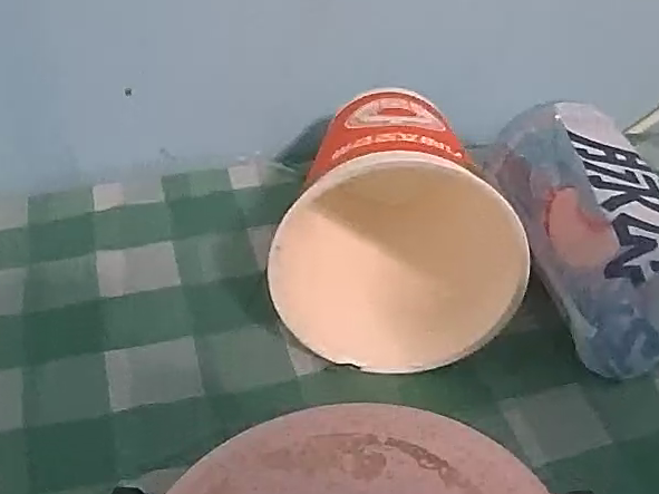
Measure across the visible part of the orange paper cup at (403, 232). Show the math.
True size ~ 8.6 cm
Opposite edges: (283, 322), (480, 175)
Apparent size = sqrt((480 - 283)**2 + (322 - 175)**2) = 246 px
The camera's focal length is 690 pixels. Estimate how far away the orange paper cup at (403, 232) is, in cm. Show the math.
Depth = focal length * true size / apparent size = 690 * 8.6 / 246 = 24.1 cm
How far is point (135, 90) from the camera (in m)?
0.306
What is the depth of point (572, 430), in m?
0.245
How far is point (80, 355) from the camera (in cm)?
25.6
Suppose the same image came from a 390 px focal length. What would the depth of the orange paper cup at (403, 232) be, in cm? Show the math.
Depth = focal length * true size / apparent size = 390 * 8.6 / 246 = 13.6 cm
